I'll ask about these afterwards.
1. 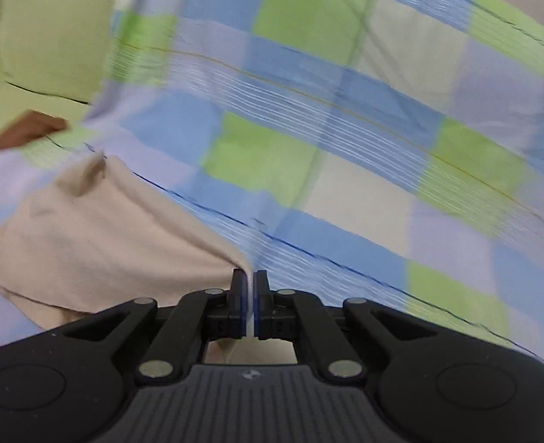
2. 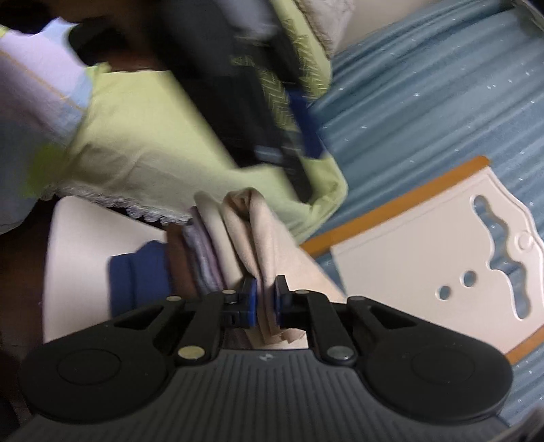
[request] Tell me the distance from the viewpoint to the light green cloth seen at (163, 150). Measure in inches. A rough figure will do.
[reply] Depth: 18 in.
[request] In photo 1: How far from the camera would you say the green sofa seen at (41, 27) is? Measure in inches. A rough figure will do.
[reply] Somewhere near 24 in.
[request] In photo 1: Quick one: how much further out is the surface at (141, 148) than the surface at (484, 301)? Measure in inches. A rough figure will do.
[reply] by 4 in
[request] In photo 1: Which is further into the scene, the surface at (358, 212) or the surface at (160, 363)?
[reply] The surface at (358, 212) lies farther out.
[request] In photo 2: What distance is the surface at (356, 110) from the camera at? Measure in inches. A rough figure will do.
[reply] Around 48 in.
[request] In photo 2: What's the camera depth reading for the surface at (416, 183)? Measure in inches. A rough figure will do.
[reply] Its depth is about 41 in.
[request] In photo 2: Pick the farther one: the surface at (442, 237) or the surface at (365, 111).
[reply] Farther: the surface at (365, 111)
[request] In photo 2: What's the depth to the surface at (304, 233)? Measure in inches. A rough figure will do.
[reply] Around 41 in.
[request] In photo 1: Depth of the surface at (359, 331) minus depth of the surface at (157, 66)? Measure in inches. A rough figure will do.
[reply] -18 in, approximately.
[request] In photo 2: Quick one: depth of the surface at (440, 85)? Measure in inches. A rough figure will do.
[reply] Estimated at 38 in.
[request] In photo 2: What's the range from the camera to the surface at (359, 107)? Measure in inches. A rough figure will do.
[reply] That's 48 in.
